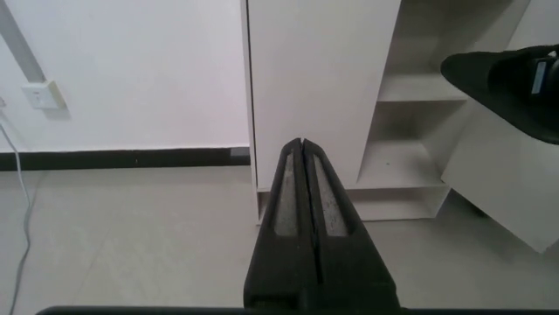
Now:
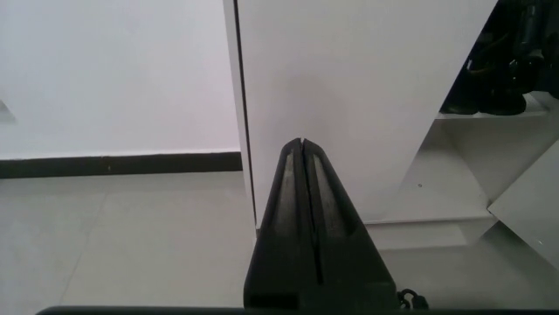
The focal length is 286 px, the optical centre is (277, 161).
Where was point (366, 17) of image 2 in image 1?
[325, 24]
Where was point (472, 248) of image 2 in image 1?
[433, 218]
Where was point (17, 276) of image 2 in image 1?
[64, 240]
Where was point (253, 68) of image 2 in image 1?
[261, 55]
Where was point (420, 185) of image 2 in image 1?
[385, 162]
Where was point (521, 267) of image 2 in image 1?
[473, 231]
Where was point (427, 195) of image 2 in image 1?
[390, 168]
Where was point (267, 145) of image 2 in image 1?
[268, 111]
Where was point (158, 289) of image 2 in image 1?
[179, 247]
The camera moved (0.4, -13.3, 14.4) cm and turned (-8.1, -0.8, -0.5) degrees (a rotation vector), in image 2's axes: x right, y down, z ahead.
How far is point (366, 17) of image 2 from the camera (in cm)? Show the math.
Match in image 1: (325, 24)
Lens distortion: small
With the camera's turn undone = (325, 24) rotated by (8.1, 0.8, 0.5) degrees = (335, -30)
Parallax in y = -30 − 17 = -47 px
Pixels from centre = -30 − 161 = -191 px
Depth = (focal length × move down − pixels from centre × move ahead) / parallax = (286 × (-13.3) − (-191) × 14.4) / (-47) = (-3803.8 − (-2750.4)) / (-47) = -1053.4 / (-47) = 22.4 cm
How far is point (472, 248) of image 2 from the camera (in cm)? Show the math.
Match in image 1: (433, 218)
Lens distortion: small
With the camera's turn undone = (433, 218) rotated by (8.1, 0.8, 0.5) degrees = (435, 178)
Parallax in y = 178 − 248 = -70 px
Pixels from centre = 178 − 161 = 17 px
Depth = (focal length × move down − pixels from centre × move ahead) / parallax = (286 × (-13.3) − 17 × 14.4) / (-70) = (-3803.8 − 244.8) / (-70) = -4048.6 / (-70) = 57.8 cm
